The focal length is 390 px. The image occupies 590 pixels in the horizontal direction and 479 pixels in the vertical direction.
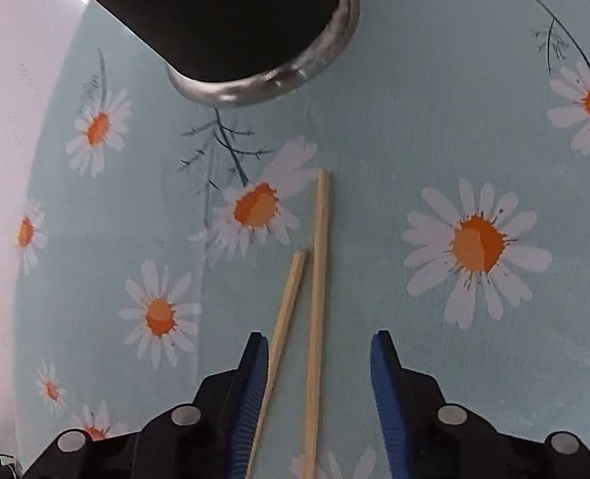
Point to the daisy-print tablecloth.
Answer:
[446,97]

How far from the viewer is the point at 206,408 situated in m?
0.08

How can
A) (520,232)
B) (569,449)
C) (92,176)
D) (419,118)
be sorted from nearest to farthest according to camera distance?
(569,449)
(520,232)
(419,118)
(92,176)

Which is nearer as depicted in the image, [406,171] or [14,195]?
[406,171]

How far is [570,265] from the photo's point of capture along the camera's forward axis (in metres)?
0.13

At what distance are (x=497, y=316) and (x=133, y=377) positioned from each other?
0.604ft

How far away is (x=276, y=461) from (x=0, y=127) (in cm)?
145.1

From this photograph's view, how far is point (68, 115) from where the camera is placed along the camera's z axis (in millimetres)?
242

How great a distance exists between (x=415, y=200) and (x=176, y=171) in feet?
0.40

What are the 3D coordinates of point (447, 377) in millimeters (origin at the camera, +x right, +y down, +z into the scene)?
(62, 56, 142)

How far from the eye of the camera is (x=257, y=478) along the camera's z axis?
160 mm

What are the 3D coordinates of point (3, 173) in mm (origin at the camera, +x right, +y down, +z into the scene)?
(-1047, -244, 1074)

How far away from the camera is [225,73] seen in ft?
0.58

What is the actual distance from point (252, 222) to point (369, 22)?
120 millimetres

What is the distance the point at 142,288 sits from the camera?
0.19 meters

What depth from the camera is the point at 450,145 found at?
0.15m

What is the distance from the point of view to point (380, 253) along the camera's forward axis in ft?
0.52
